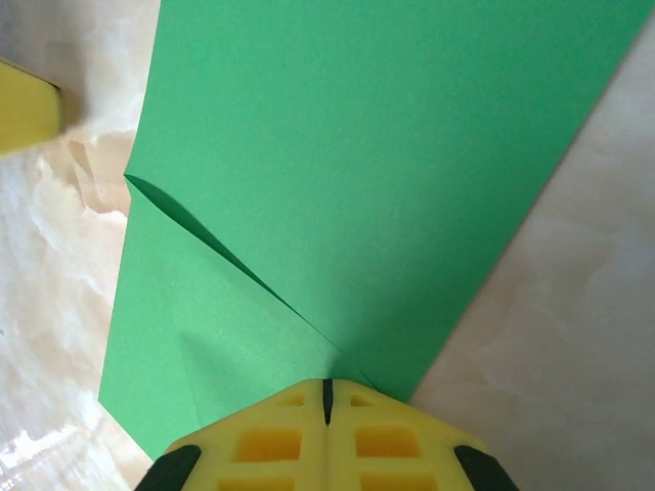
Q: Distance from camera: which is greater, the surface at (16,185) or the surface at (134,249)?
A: the surface at (16,185)
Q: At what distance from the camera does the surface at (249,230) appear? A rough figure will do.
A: 0.10 meters
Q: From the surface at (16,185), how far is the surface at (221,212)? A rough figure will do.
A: 0.11 meters
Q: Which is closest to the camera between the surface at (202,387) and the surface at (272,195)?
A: the surface at (272,195)
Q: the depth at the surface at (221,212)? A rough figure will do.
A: 0.10 meters
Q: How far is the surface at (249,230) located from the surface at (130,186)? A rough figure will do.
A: 0.05 meters
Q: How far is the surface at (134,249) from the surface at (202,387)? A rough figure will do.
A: 0.05 meters
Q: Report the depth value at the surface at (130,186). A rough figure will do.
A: 0.12 meters
